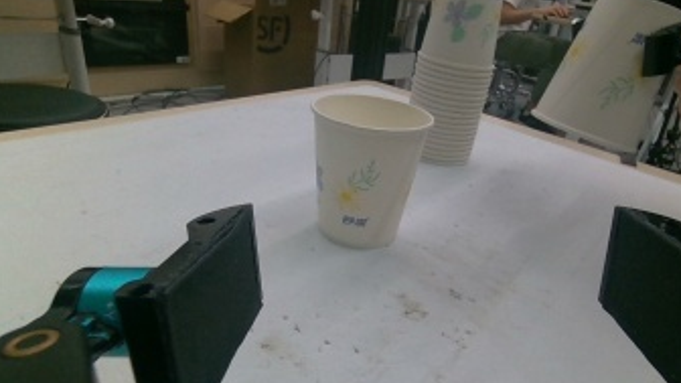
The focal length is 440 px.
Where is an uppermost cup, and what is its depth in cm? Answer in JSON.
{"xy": [461, 35], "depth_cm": 37.4}
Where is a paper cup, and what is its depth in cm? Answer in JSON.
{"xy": [594, 104], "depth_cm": 26.4}
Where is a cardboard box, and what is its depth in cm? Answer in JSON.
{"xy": [264, 15], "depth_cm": 232.3}
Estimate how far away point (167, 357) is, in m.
0.065
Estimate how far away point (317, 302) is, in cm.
22.8
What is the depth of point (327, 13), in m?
2.175
